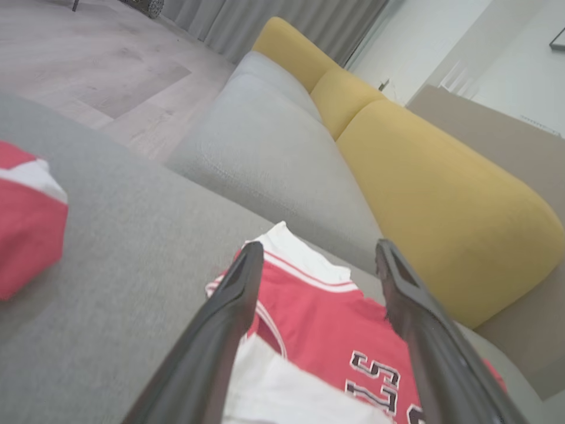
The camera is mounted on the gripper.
| pixel (x=422, y=88) to pixel (x=134, y=126) depth separation | 0.530 m |
| the jersey seen at (x=323, y=318) to pixel (x=73, y=238) depth separation | 0.070 m |
| pixel (x=549, y=343) to pixel (x=232, y=289) depth separation | 0.516 m |
| pixel (x=312, y=324) depth | 0.281 m |
| sensor-to-pixel (x=537, y=252) distance | 0.595 m |
| 3D dist the jersey seen at (x=323, y=318) to pixel (x=422, y=88) | 1.813 m |
